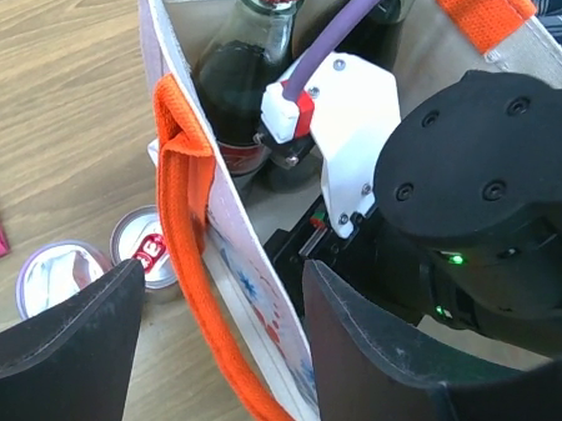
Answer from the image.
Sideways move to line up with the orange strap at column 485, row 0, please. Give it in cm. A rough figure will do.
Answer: 12 cm right
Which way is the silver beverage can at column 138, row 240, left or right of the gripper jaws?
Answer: left
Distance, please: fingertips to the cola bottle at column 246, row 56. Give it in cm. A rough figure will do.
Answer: 12 cm
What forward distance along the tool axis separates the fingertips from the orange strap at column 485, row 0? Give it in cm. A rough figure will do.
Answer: 14 cm
